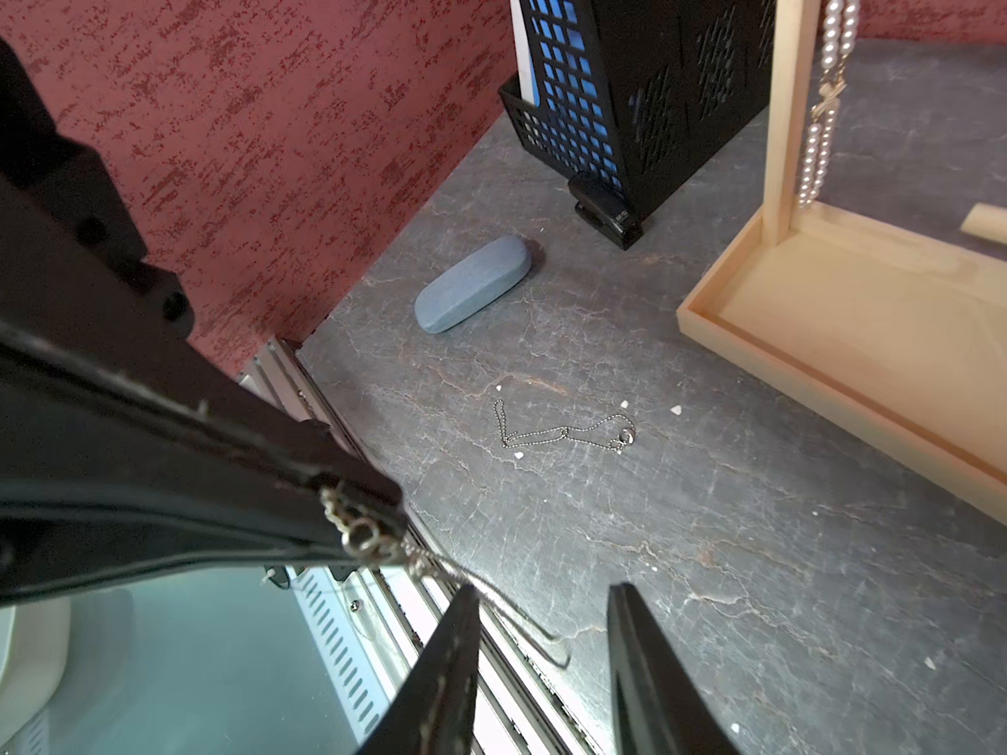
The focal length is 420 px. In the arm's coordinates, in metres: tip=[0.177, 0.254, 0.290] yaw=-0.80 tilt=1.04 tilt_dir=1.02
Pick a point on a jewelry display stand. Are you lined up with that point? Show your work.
Jewelry display stand: at (979, 365)
Where the gripper would land if lowered straight down: (684, 630)
Gap right in the image ≈ 0.237 m
Gap up in the image ≈ 0.160 m
Image right, in the arm's axes = (cos(yaw), sin(yaw)) = (cos(-0.80), sin(-0.80)) = (0.697, -0.717)
Image up, in the arm's axes = (-sin(yaw), cos(yaw)) = (0.717, 0.697)
Move = gap right × image right + gap up × image up = 0.237 × (0.697, -0.717) + 0.160 × (0.717, 0.697) = (0.280, -0.058) m
Goal = tip + move = (0.177, 0.254) + (0.280, -0.058) = (0.457, 0.196) m
Length of the move = √(0.280² + (-0.058)²) = 0.286 m
Lined up (within 0.02 m)? 0.286 ≥ 0.02, so no
